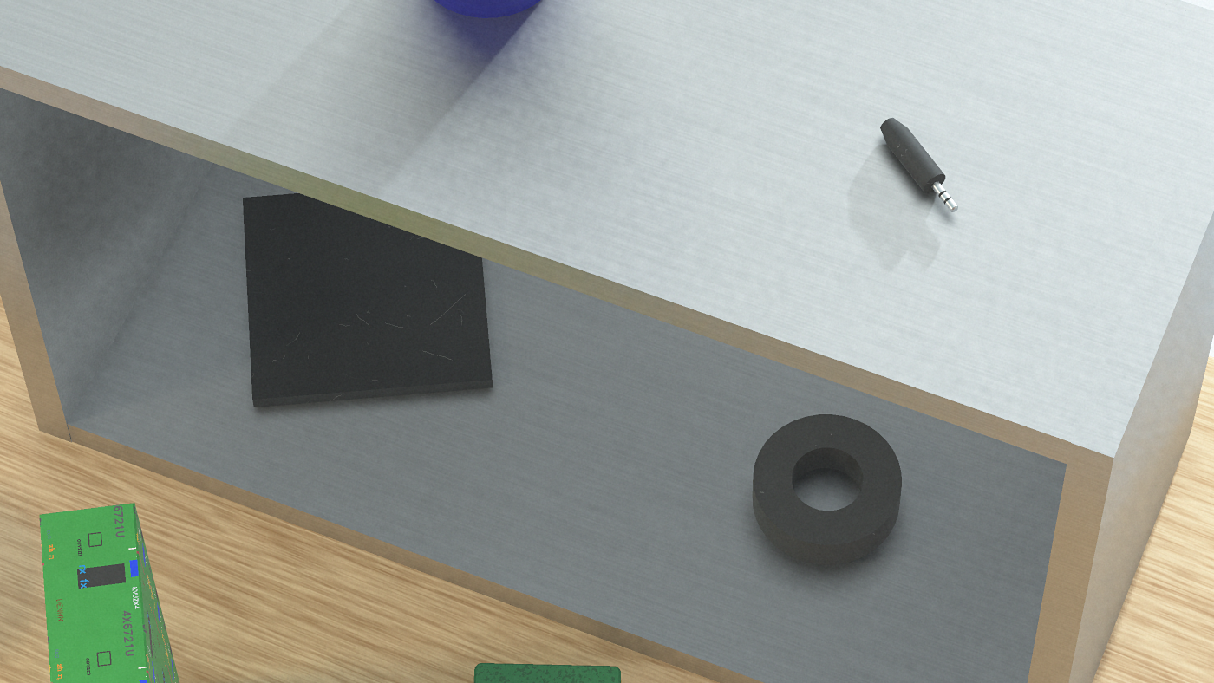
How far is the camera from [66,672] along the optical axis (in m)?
1.552

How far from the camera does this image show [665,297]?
4.832 feet

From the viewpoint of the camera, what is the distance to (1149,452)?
1.593m

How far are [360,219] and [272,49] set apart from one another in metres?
0.307

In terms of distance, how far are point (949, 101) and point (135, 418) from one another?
0.460 metres

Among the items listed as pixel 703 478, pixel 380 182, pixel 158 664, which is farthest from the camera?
pixel 703 478

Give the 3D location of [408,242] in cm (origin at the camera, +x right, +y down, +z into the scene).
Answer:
(-9.2, -4.6, 182.7)

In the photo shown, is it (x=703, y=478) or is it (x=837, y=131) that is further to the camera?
(x=703, y=478)

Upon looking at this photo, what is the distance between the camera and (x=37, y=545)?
1776 millimetres

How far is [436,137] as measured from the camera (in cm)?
151.1

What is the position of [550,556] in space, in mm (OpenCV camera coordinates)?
(-25, 96, 1751)

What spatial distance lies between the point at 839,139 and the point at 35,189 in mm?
360

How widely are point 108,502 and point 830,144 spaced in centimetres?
44.5

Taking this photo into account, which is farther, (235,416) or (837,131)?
(235,416)

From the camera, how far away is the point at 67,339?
1.751 m

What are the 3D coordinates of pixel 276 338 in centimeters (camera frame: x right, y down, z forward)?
(-15.2, -0.1, 180.1)

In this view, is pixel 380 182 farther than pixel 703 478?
No

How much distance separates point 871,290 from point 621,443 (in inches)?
12.86

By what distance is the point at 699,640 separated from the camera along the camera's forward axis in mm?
1729

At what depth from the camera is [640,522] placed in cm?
175.9

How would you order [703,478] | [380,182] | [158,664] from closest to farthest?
[380,182] → [158,664] → [703,478]

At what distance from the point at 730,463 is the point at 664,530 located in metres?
0.045

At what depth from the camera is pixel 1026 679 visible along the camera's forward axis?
5.632 ft
